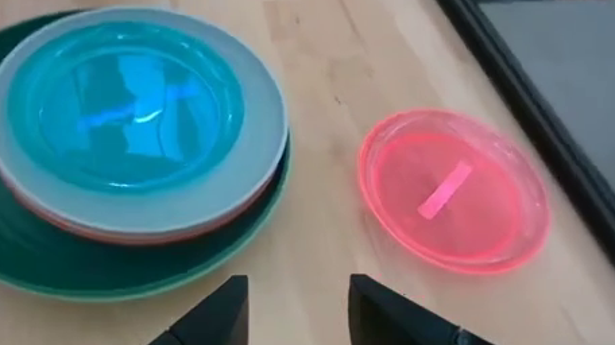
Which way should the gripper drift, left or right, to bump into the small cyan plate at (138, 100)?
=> left
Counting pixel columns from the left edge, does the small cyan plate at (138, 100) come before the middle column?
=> yes
